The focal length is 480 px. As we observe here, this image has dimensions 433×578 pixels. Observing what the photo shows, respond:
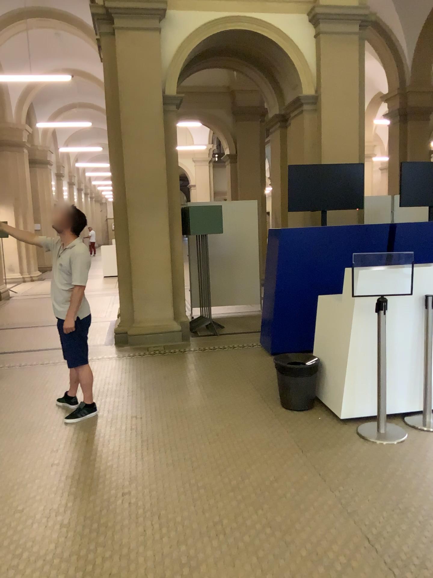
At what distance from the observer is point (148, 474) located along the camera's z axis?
296 cm

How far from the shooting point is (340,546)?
2250mm

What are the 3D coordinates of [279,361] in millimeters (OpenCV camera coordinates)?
(537, 637, 4117)

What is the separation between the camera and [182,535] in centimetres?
237

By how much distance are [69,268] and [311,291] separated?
1997 mm

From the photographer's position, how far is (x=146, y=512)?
2.57 meters

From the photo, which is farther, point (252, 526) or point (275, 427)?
point (275, 427)

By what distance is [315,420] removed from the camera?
3.69m

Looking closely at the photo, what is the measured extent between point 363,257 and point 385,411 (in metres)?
1.23

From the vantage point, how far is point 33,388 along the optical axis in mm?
4562

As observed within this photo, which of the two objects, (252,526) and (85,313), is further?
(85,313)

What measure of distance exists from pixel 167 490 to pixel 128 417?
1.17 m

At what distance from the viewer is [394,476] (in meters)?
2.84

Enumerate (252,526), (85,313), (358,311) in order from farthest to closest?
(85,313) > (358,311) > (252,526)

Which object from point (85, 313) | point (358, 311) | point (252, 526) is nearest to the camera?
point (252, 526)

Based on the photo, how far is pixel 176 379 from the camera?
15.7 ft

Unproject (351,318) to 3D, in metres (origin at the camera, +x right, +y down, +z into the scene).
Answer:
(0.98, 0.23, 3.48)

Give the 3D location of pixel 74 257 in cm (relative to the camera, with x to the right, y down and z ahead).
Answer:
(-112, -23, 374)

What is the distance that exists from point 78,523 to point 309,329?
241 cm

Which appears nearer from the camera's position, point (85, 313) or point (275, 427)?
point (275, 427)

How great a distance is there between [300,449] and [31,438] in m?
1.97

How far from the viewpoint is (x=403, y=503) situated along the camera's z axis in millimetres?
2566

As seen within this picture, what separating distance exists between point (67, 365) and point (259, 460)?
5.73 ft
